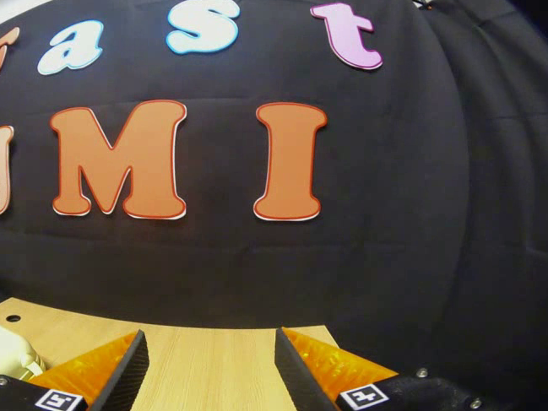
The wooden table at pixel (210, 376) appears at a camera distance of 18 in.
Straight-line distance, the wooden table at pixel (210, 376) to the surface at (414, 175): 29 in.
Along the camera's viewing axis, the surface at (8, 229) is 21 in out.
The actual distance between the surface at (65, 330) and the surface at (139, 201) is close to 20 in.
The surface at (414, 175) is at a depth of 26 in.
Along the camera's viewing axis, the surface at (65, 330) is 21 in out.
Straight-line distance, the surface at (8, 229) to the surface at (284, 47): 40 in.
Looking through the camera, the surface at (284, 47) is about 22 in away.
